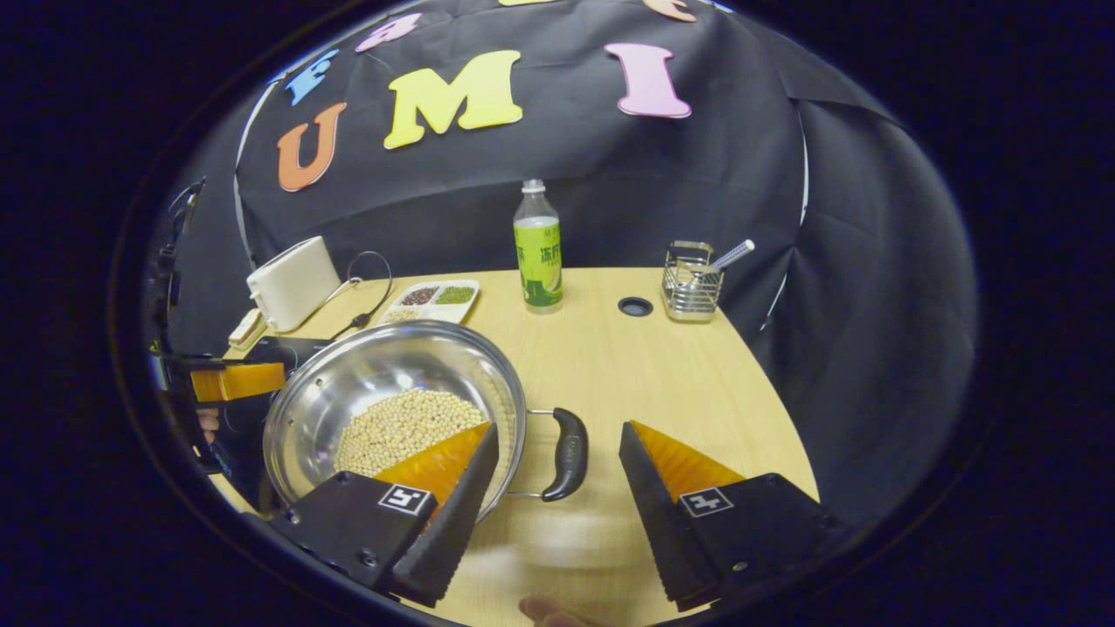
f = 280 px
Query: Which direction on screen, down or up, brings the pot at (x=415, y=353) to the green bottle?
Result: up
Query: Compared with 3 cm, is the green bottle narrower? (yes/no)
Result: no
